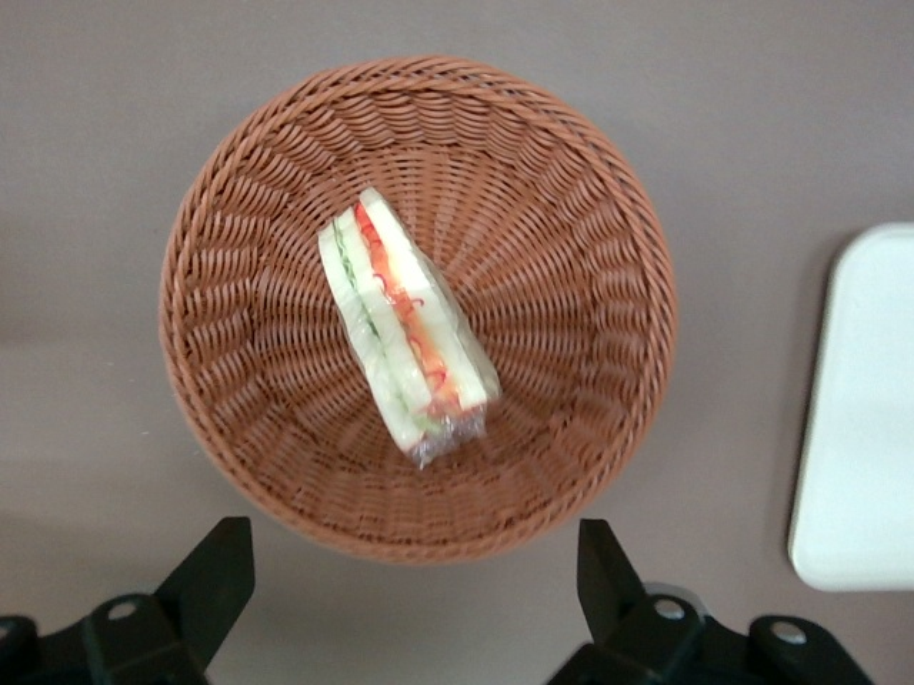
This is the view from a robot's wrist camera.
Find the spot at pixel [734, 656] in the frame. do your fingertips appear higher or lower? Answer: higher
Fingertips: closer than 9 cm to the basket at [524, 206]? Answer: no
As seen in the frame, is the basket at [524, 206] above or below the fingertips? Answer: above
